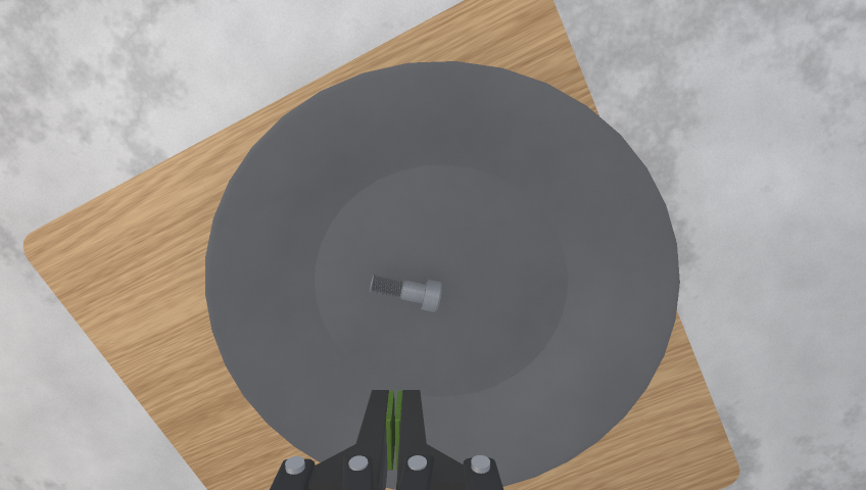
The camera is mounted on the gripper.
Would the hand remain short of the bolt following a 20cm forward move along its axis?
(A) Yes (B) No
Answer: B
How much space is there between your fingertips and the plate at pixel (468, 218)?
(A) 28cm (B) 13cm (C) 122cm (D) 58cm
Answer: B
The spot at pixel (767, 430) sits on which side of the fingers, left or right?
(A) right (B) left
Answer: A
Would the spot at pixel (213, 305) remain out ahead of the end effector after it moves 30cm forward?
(A) No (B) Yes
Answer: A
Along the line the hand is pointing, how far ahead of the fingertips does the spot at pixel (9, 110) lie?
(A) 25cm (B) 8cm (C) 14cm
Answer: C
